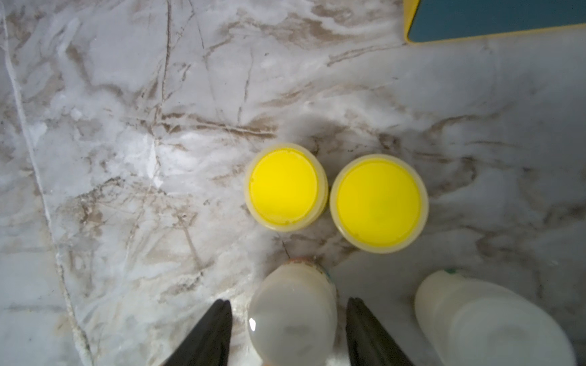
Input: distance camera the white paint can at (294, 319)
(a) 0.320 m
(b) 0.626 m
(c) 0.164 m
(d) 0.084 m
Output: d
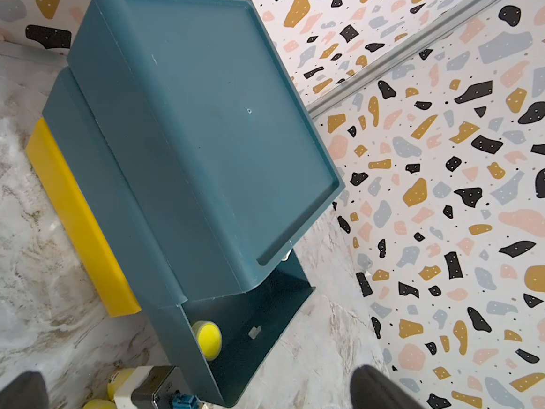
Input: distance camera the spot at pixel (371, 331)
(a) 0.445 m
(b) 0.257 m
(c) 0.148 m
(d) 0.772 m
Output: d
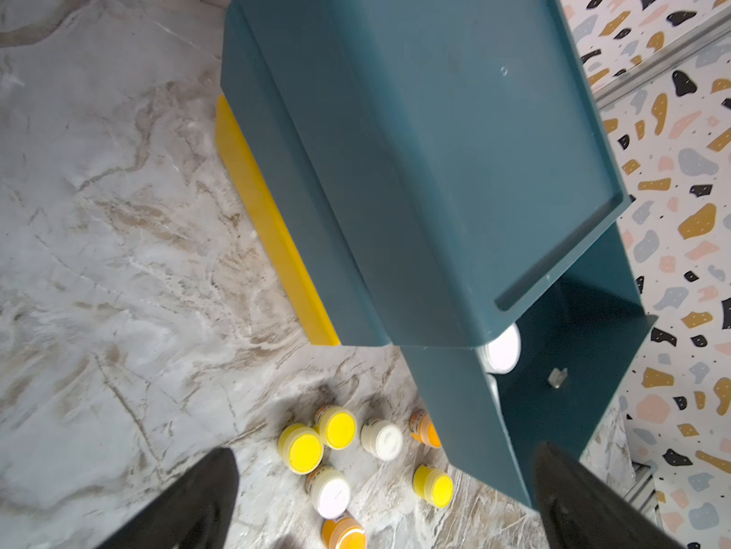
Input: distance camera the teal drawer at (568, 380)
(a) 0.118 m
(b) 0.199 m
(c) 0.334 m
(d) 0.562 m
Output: b
